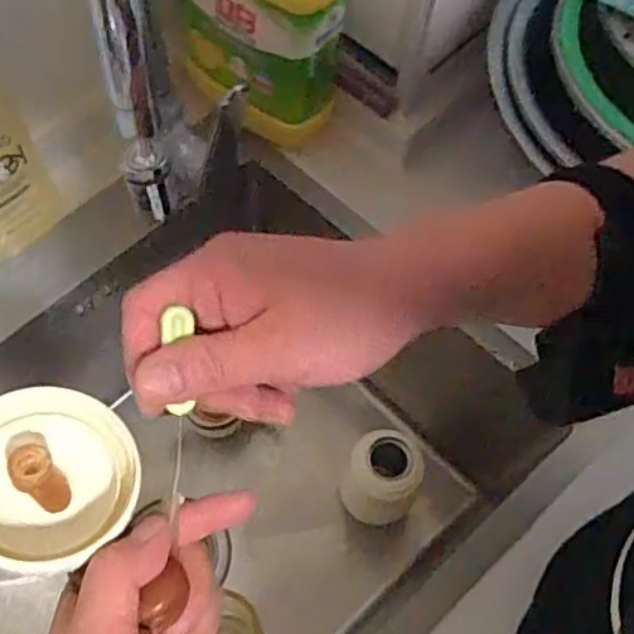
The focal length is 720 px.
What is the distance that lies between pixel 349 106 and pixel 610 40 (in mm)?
207

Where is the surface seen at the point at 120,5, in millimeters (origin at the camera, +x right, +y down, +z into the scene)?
(-91, -139, 325)

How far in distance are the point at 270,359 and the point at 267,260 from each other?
41 mm

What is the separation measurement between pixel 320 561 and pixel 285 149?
39.9cm

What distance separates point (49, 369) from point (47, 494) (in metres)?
0.36

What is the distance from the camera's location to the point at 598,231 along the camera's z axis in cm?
32.5

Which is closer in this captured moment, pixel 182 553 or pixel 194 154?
pixel 182 553

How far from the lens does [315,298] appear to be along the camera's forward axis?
0.930 ft

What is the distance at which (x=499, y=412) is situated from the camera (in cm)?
70.5

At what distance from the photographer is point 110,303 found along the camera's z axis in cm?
63.9

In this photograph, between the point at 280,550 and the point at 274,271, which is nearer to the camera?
the point at 274,271

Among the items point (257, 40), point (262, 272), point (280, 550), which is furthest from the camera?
point (280, 550)

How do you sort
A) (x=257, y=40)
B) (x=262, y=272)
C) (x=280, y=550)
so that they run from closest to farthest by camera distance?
(x=262, y=272) → (x=257, y=40) → (x=280, y=550)

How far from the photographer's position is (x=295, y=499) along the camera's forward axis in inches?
27.94

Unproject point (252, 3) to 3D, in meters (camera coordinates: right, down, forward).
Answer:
(-0.053, -0.234, 0.556)

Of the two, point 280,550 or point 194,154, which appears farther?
point 280,550

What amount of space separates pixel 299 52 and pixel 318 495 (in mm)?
406

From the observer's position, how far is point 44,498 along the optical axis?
0.29 m

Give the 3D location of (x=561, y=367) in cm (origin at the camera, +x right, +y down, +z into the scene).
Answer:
(10.5, 2.4, 33.3)

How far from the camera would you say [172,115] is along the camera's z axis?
572 mm

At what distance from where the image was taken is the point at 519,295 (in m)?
0.31

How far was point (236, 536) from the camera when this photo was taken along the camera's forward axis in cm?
70.2
